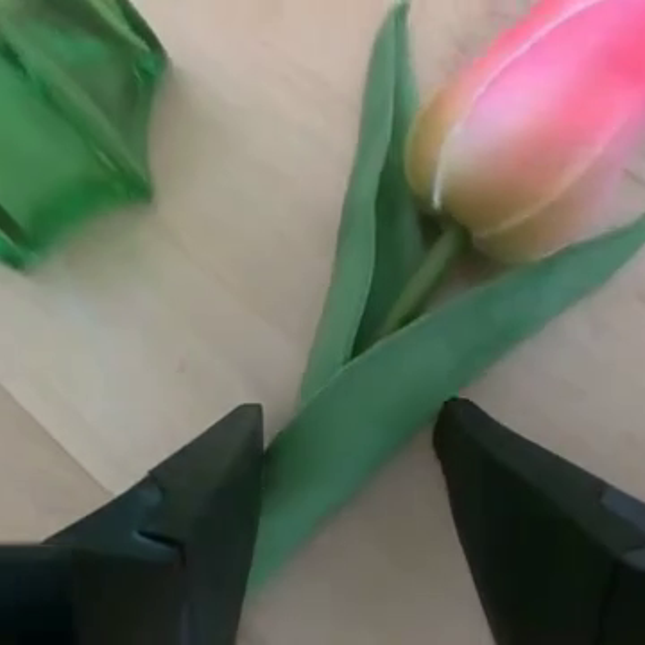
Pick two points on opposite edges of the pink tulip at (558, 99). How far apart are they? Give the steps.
Physical size ≈ 2.8 cm
Opposite edges: (487, 50), (632, 149)
Size in the image = √((632 − 487)² + (149 − 50)²) = 176 px
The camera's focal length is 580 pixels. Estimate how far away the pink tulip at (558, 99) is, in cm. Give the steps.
Distance from the camera = focal length × physical size / size in the image = 580 × 2.8 / 176 = 9.2 cm
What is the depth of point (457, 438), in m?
0.097
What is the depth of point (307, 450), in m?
0.098
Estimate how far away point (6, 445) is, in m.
0.110
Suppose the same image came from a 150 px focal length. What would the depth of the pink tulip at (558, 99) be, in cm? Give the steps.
Distance from the camera = focal length × physical size / size in the image = 150 × 2.8 / 176 = 2.4 cm
